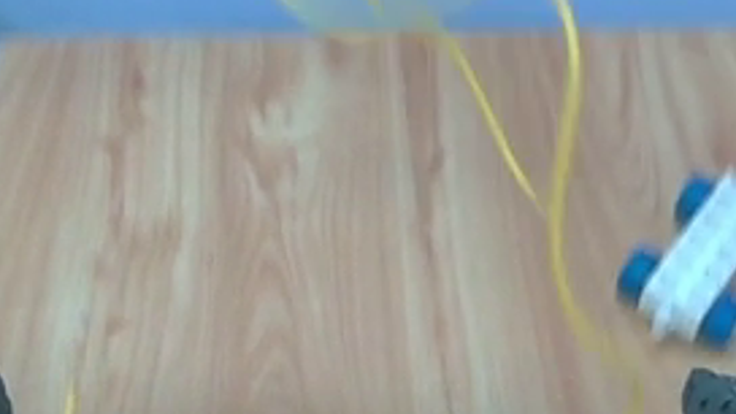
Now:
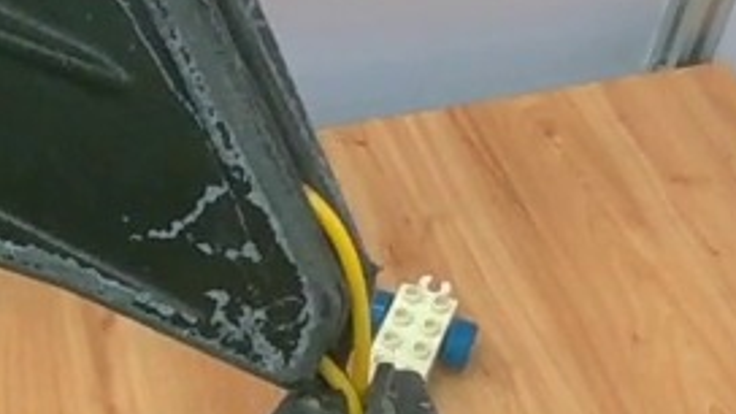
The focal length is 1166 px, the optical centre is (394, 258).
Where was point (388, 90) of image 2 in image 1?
[728, 6]
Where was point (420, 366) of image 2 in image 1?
[735, 251]
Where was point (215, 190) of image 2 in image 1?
moved
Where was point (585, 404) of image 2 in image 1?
out of view
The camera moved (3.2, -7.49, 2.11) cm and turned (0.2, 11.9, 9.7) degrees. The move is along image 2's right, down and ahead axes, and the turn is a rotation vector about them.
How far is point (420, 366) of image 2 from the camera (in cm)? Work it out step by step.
In image 1: (735, 251)
Lens distortion: small
Corrected for the turn = (735, 251) rotated by (-0.2, -11.9, -9.7) degrees = (479, 220)
Parallax in y = 220 - 366 = -146 px
Pixels from centre = 220 - 258 = -38 px
Depth = (focal length × move down - pixels from centre × move ahead) / parallax = (1166 × (-7.49) - (-38) × 2.11) / (-146) = (-8733.34 - (-80.18)) / (-146) = -8653.16 / (-146) = 59.3 cm
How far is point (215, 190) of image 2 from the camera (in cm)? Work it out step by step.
In image 1: it moved, so can't triangulate
Depth by eye ≈ 12.1 cm
